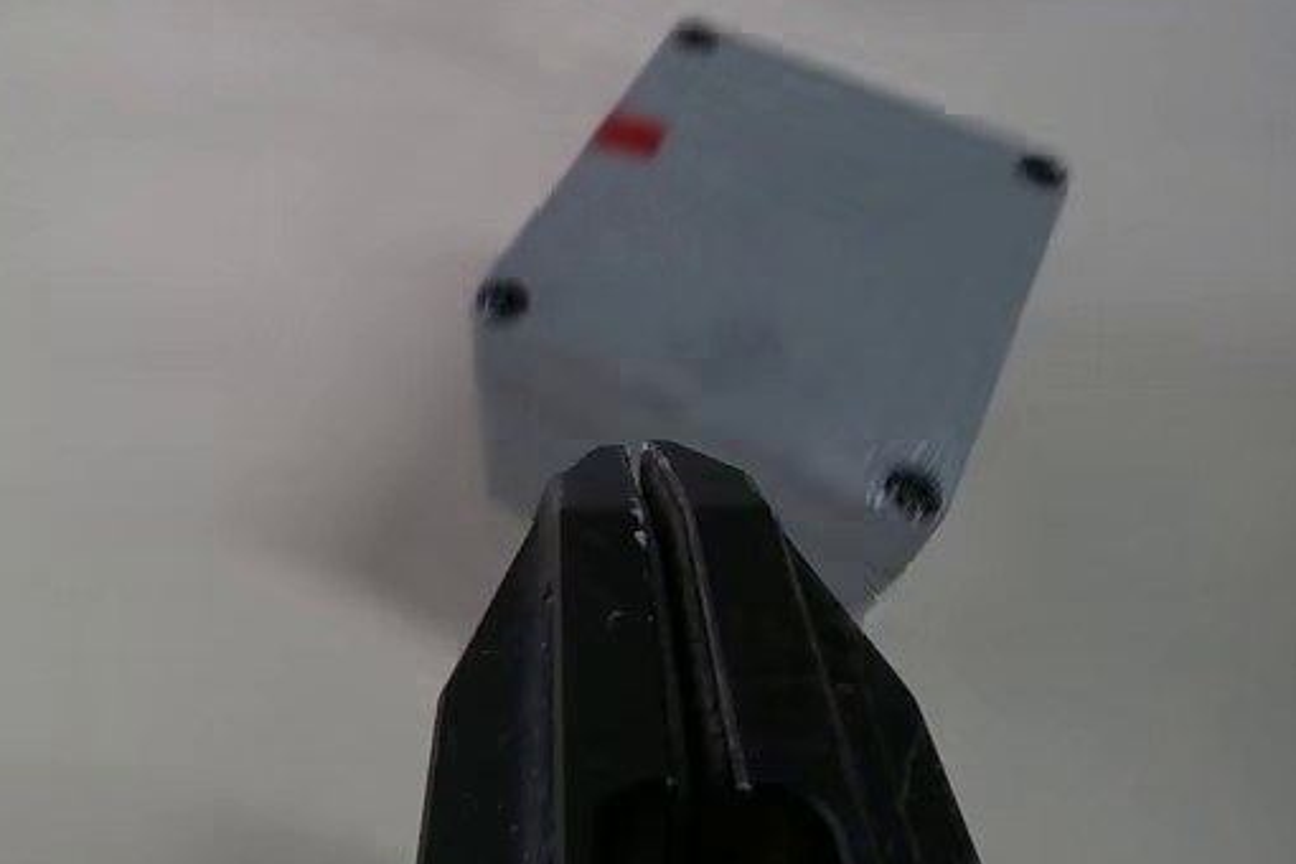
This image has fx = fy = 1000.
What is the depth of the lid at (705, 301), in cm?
14.1
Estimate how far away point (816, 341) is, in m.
0.139
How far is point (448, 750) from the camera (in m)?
0.061
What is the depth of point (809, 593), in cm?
6.9
